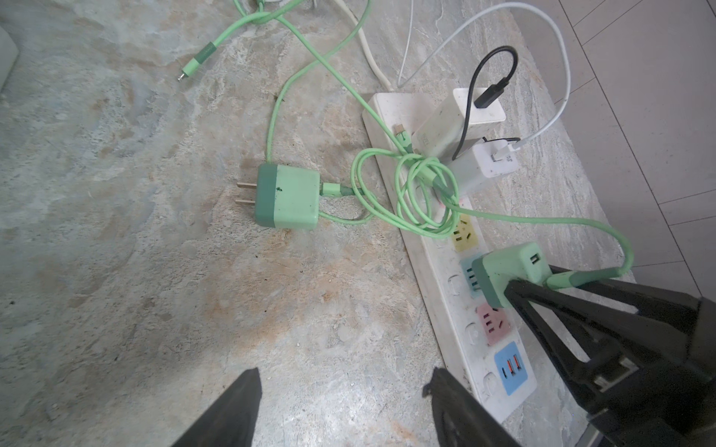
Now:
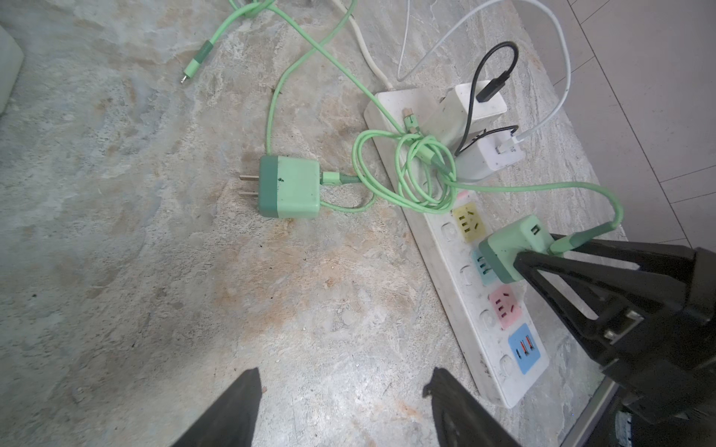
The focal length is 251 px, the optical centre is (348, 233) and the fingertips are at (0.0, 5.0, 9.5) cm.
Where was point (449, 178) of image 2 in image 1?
[451, 201]
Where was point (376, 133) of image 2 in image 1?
[377, 152]
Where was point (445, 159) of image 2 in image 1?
[447, 181]
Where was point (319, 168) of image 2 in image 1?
[319, 179]
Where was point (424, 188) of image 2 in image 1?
[423, 209]
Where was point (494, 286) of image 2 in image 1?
[482, 300]
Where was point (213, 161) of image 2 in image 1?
[211, 167]
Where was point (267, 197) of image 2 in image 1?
[264, 206]
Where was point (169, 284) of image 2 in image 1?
[158, 294]
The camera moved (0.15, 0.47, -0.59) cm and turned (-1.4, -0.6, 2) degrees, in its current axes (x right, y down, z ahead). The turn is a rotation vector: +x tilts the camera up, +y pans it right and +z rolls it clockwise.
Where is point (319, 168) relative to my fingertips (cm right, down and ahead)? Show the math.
Same point in image 1: (319, 179)
Lens distortion: small
With the camera's turn undone = (319, 179) rotated by (1.4, 0.6, -2) degrees = (320, 174)
Parallax in y = 174 - 168 = 6 px, too small to triangulate
Estimated depth ≈ 19.3 cm
Right of the camera ≈ -2.2 cm
Down from the camera ≈ -4.7 cm
Offset = (right, down, depth) - fingertips = (-2.2, -4.7, 19.3) - (0.0, 5.0, 9.5) = (-2.2, -9.7, 9.8) cm
Between the fingers? no
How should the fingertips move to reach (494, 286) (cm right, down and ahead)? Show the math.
Same point in image 1: (482, 300)
Lens distortion: small
With the camera's turn undone = (482, 300) rotated by (1.4, 0.6, -2) degrees = (487, 289)
Parallax in x = 487 - 494 = -7 px, too small to triangulate
Estimated depth ≈ 25.6 cm
Right of the camera ≈ 15.0 cm
Down from the camera ≈ 5.1 cm
Offset = (right, down, depth) - fingertips = (15.0, 5.1, 25.6) - (0.0, 5.0, 9.5) = (15.0, 0.1, 16.1) cm
Between the fingers? no
